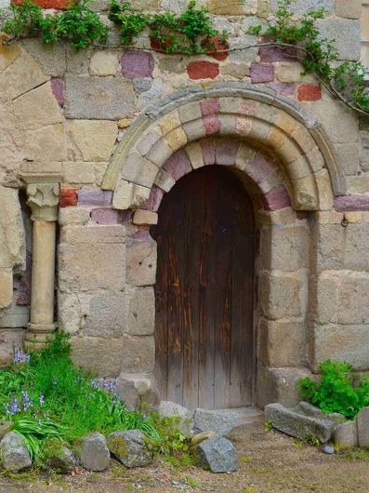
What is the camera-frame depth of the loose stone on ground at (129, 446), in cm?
482.4
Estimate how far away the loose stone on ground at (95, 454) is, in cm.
468.0
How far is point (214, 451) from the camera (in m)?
5.047
